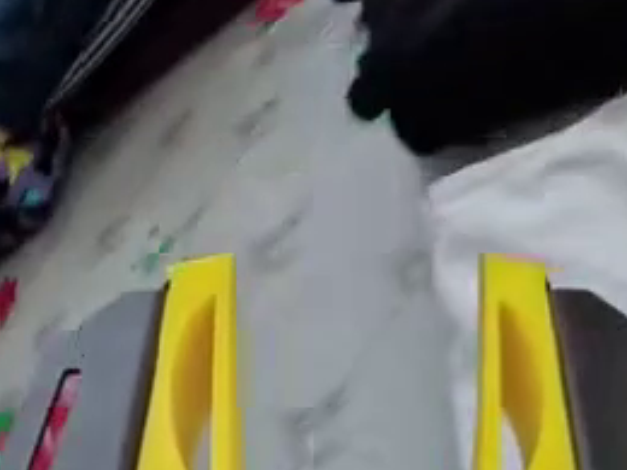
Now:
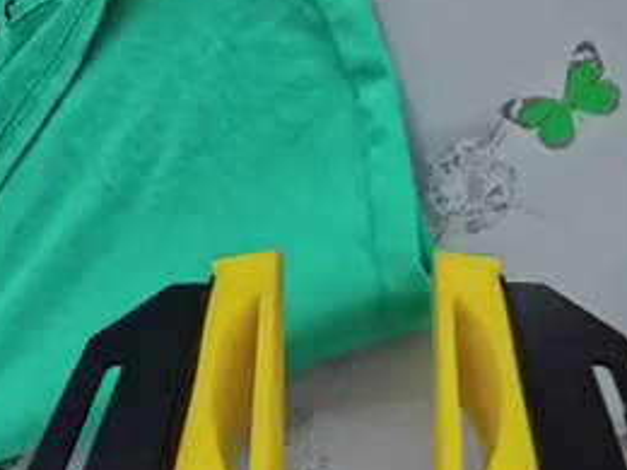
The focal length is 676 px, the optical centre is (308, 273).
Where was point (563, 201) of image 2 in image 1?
out of view
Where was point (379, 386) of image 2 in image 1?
out of view
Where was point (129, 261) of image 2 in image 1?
out of view
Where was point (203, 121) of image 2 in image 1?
out of view
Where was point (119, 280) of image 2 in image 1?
out of view
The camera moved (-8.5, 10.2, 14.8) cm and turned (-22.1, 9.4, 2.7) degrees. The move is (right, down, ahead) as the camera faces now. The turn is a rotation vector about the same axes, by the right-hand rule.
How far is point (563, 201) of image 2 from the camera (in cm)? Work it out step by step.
In image 1: out of view, so can't triangulate
Estimated depth ≈ 21.1 cm
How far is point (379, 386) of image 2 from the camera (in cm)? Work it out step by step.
In image 1: out of view, so can't triangulate
Estimated depth ≈ 23.8 cm
